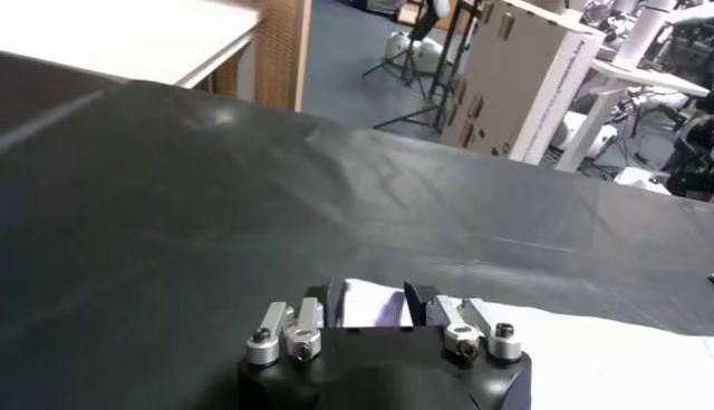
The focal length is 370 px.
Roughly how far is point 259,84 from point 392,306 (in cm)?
87.7

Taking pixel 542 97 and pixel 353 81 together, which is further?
pixel 353 81

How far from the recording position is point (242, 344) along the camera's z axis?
0.628ft

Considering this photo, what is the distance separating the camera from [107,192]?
25.9cm

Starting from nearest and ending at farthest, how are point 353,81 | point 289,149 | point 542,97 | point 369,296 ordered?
point 369,296
point 289,149
point 542,97
point 353,81

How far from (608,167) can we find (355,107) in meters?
1.807

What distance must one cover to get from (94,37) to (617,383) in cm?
68.2

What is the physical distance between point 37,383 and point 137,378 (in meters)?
0.039

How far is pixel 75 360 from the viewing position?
0.168 metres

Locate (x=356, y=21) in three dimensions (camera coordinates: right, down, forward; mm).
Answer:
(-12, -2417, 4774)

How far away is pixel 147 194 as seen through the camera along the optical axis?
10.44 inches

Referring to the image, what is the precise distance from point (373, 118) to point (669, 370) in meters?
2.313

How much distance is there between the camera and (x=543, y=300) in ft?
0.860

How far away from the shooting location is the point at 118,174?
27.5cm

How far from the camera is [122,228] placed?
23.5 centimetres

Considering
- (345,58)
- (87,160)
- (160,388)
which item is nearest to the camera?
(160,388)

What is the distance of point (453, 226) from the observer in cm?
30.9

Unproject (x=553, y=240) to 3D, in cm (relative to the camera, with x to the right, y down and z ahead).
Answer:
(17.4, 3.0, 32.3)

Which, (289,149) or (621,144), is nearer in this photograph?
(289,149)

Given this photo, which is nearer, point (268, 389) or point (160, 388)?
point (268, 389)

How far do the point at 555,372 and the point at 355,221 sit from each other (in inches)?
6.47

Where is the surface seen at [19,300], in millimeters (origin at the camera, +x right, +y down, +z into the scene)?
(-172, 48, 185)

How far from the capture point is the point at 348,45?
3.805 meters
